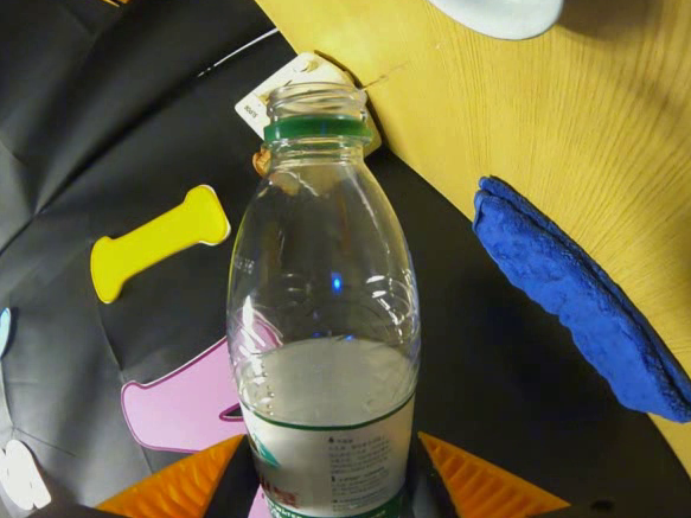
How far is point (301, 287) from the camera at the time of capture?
9.3cm

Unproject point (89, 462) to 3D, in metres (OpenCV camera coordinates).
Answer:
(-0.429, 0.386, 0.447)

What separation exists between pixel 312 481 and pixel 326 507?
0.046 ft

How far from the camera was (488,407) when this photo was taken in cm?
35.3

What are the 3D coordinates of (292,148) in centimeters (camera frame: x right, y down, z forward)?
(-1.4, -3.3, 9.7)

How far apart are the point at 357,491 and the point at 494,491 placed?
4.1 cm

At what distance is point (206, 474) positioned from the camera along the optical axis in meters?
0.10

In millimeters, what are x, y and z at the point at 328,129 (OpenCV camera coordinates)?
(-4, -38, 95)

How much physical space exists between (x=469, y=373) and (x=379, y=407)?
0.32 m

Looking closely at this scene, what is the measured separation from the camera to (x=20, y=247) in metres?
0.56

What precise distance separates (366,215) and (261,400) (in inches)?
2.46

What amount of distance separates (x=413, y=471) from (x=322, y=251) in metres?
0.09

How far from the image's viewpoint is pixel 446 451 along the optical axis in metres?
0.12

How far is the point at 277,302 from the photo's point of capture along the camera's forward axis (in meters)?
0.09

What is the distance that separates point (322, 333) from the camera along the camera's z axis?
93 millimetres

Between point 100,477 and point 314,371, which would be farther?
point 100,477

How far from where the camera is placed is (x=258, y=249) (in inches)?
3.79

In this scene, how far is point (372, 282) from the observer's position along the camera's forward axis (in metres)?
0.10

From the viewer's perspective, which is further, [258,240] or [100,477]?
[100,477]

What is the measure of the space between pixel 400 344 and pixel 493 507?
6.0 centimetres
